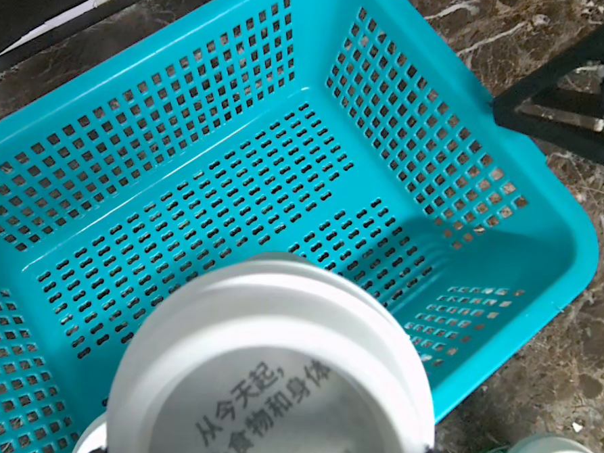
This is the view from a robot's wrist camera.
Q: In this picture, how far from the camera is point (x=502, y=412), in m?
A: 0.343 m.
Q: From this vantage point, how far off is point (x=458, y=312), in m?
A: Close to 0.301 m.
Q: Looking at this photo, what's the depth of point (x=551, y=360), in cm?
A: Point (x=551, y=360) sits about 35.7 cm away.
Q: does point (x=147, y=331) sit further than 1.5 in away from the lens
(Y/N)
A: Y.
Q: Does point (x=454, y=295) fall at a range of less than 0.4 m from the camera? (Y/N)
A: Y.
